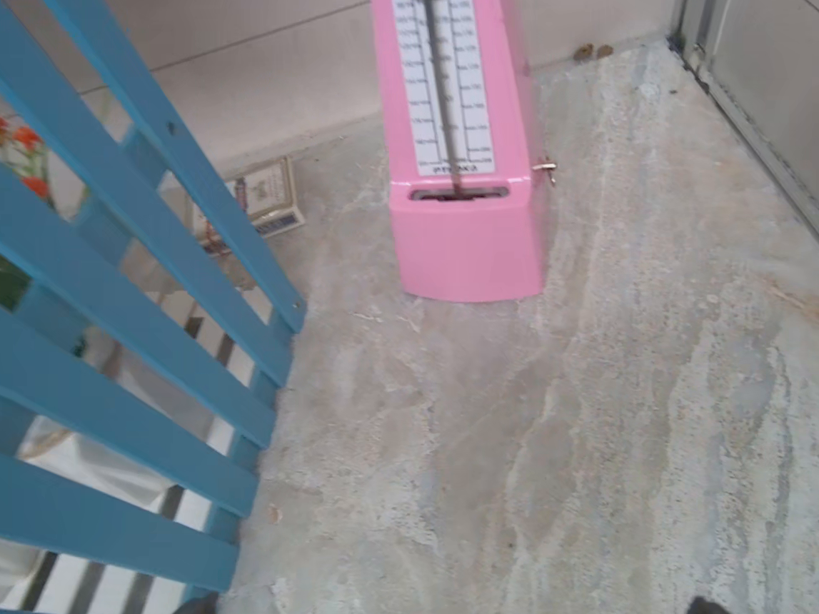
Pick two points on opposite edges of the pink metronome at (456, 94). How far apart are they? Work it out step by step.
True size ≈ 7.1 cm
Edges: (382, 102), (527, 88)
Size in pixels = √((527 − 382)² + (102 − 88)²) = 146 px
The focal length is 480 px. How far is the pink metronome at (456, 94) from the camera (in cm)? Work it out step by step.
Distance = focal length × true size / size in pixels = 480 × 7.1 / 146 = 23.3 cm
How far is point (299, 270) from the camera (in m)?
0.354
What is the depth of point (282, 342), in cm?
30.7
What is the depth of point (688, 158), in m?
0.336
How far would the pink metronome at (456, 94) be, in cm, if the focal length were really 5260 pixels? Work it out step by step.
Distance = focal length × true size / size in pixels = 5260 × 7.1 / 146 = 255.8 cm
